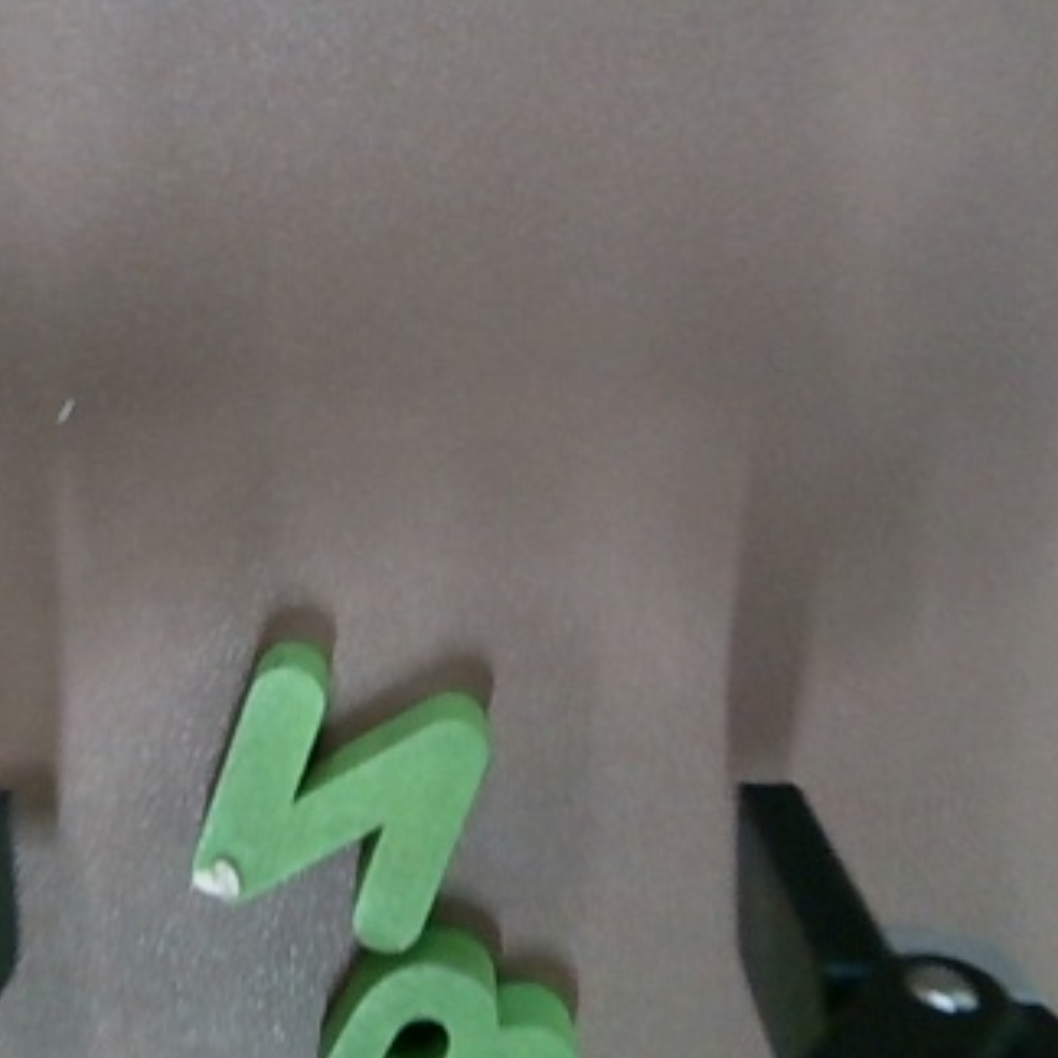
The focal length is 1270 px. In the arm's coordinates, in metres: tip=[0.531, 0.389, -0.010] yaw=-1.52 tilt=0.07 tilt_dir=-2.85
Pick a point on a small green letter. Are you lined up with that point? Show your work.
Small green letter: at (396, 795)
Where the gripper would land: (374, 811)
Offset right in the image ~ 0.004 m
Offset up in the image ~ 0.011 m
Image right, in the arm's axes = (cos(yaw), sin(yaw)) = (cos(-1.52), sin(-1.52)) = (0.051, -0.999)
Image up, in the arm's axes = (-sin(yaw), cos(yaw)) = (0.999, 0.051)
Move = offset right * image right + offset up * image up = 0.004 * (0.051, -0.999) + 0.011 * (0.999, 0.051) = (0.011, -0.003) m
New position = tip + move = (0.531, 0.389) + (0.011, -0.003) = (0.542, 0.386) m
Distance to move = sqrt(0.011**2 + (-0.003)**2) = 0.011 m
Lined up (within 0.02 m)? 0.011 < 0.02, so yes
